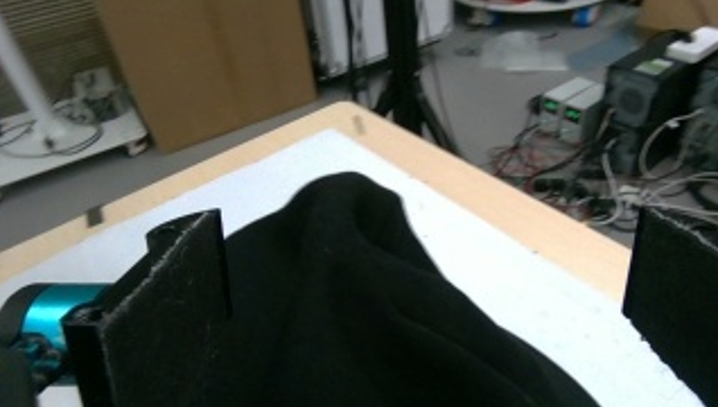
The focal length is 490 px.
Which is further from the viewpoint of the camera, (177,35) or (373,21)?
(373,21)

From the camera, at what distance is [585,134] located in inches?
68.24

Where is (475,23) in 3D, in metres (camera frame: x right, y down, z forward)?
(0.696, -1.073, 2.929)

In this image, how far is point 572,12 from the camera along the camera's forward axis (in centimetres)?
283.1

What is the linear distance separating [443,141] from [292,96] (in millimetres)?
901

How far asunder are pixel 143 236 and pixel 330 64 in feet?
5.773

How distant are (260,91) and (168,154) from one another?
478 millimetres

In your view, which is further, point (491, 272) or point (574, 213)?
point (574, 213)

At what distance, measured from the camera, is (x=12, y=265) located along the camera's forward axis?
634 mm

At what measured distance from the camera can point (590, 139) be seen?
5.395 ft

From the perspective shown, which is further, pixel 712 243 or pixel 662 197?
pixel 662 197

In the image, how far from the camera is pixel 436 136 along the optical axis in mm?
1644

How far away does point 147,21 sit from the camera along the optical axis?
183.3 centimetres

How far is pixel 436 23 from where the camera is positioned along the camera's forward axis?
2.503 metres

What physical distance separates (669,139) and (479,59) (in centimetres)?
115.0

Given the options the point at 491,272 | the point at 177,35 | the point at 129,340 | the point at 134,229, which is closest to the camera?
the point at 129,340

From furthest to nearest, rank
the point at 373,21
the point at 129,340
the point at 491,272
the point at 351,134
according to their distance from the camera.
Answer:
the point at 373,21 > the point at 351,134 > the point at 491,272 > the point at 129,340

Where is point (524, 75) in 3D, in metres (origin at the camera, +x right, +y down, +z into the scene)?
(0.793, -0.608, 2.326)

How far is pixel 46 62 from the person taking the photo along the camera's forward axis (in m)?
2.250

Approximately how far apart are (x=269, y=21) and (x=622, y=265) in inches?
72.87

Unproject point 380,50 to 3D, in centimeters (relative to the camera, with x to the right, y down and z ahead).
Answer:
(10.1, -70.5, 228.5)

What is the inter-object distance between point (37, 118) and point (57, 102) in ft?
0.948

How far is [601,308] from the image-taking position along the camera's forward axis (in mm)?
446
